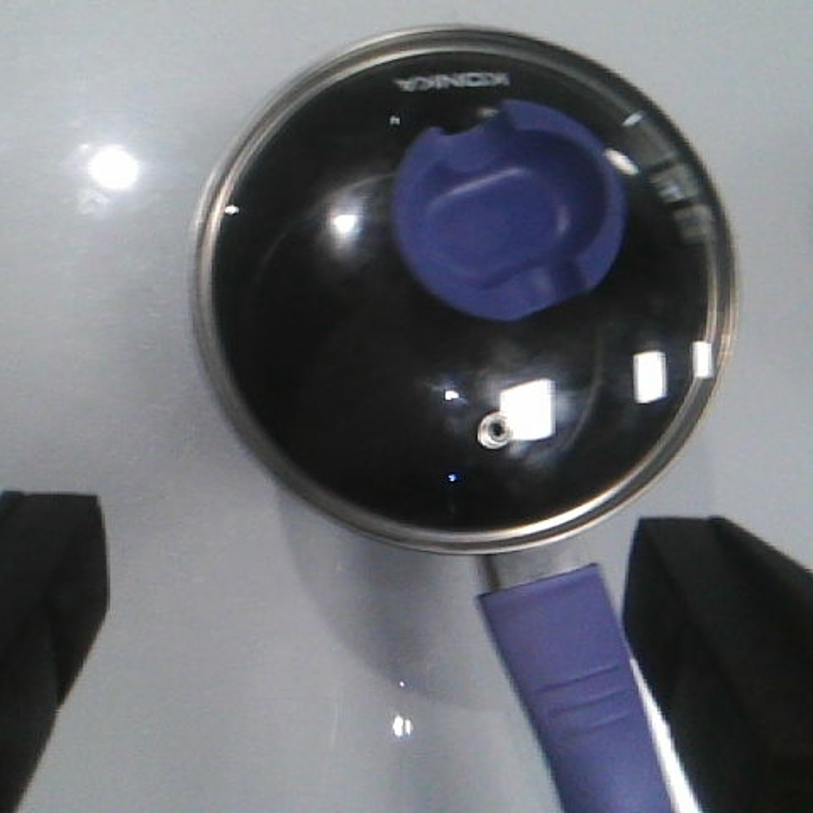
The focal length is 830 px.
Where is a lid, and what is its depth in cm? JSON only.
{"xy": [464, 266], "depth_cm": 21.4}
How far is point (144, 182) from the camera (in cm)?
35.5
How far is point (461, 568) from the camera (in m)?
0.330
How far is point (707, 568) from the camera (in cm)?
9.3
